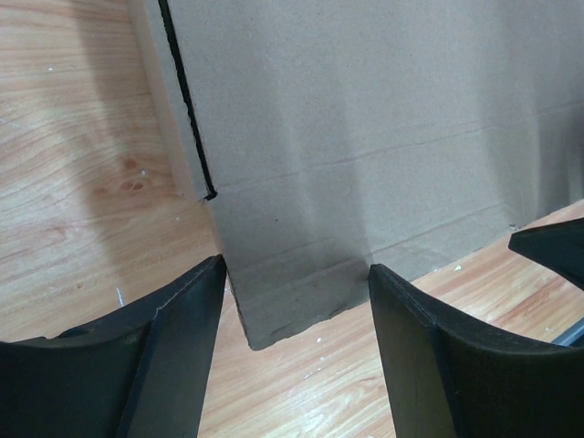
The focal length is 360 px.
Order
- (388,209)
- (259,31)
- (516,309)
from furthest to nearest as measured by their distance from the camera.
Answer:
1. (516,309)
2. (388,209)
3. (259,31)

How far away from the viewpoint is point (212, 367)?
207 millimetres

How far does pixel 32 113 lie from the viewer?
0.152 metres

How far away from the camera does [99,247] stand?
0.561 feet

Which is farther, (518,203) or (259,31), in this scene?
(518,203)

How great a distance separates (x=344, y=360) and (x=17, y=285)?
0.196m

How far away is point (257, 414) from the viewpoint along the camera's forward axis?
0.225m

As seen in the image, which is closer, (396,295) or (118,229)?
(396,295)

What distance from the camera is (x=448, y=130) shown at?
0.168 m

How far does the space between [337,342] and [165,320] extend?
0.181 metres

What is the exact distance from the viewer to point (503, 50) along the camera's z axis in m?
0.181

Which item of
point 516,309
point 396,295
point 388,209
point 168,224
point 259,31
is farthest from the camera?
point 516,309

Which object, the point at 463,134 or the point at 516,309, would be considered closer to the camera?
the point at 463,134

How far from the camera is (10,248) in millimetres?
156

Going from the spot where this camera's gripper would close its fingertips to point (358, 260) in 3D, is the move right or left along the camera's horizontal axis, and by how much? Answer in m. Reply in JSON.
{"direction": "right", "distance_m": 0.026}

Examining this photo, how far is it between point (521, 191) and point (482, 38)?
8.3cm

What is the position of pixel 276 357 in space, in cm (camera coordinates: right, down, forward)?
(-1.4, 8.5, 22.5)

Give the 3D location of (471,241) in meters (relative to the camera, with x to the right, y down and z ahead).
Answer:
(0.087, 0.010, 0.177)

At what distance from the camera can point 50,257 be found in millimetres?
163

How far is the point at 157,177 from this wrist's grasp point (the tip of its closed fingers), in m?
0.086

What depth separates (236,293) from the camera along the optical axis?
13.0cm

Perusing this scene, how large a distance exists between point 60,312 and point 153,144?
0.301ft

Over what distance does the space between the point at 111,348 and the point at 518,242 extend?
229mm

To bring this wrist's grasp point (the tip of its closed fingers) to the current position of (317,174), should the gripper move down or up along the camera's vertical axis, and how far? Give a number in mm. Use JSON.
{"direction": "up", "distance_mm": 37}

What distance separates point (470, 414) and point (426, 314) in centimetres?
2.7

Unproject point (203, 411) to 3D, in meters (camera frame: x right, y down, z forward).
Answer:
(-0.055, 0.111, 0.209)

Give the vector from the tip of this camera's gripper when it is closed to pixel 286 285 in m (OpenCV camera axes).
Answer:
(-0.004, 0.005, -0.013)
